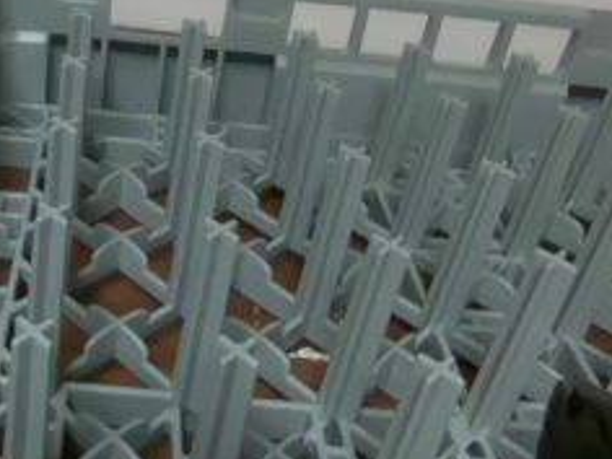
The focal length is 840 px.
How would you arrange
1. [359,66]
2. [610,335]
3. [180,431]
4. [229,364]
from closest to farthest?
[229,364]
[180,431]
[610,335]
[359,66]

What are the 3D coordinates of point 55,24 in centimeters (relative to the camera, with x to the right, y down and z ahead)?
(-12.7, -10.5, 41.1)

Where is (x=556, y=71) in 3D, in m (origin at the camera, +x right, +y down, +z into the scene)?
(0.131, -0.086, 0.487)

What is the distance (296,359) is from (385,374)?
37mm

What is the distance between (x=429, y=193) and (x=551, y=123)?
91 mm

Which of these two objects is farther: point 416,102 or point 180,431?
point 416,102

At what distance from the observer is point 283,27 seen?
0.436 metres

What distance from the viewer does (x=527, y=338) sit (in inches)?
12.27

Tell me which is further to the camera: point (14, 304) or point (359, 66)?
point (359, 66)

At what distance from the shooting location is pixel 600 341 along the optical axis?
411mm

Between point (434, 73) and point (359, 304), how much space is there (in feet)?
0.629

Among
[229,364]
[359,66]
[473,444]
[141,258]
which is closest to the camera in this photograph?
[229,364]

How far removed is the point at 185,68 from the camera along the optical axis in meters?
0.415

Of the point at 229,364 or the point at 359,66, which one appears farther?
the point at 359,66

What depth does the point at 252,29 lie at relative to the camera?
1.422 ft

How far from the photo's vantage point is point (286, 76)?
1.453ft

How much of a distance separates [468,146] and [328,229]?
142 millimetres

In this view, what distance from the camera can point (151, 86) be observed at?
1.466 feet

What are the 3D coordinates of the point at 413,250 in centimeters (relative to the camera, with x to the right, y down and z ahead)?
(4.8, 0.9, 41.8)

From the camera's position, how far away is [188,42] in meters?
0.415

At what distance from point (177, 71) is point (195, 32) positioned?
3.1cm

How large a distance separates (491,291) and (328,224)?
0.083 metres

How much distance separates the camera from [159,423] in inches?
11.45
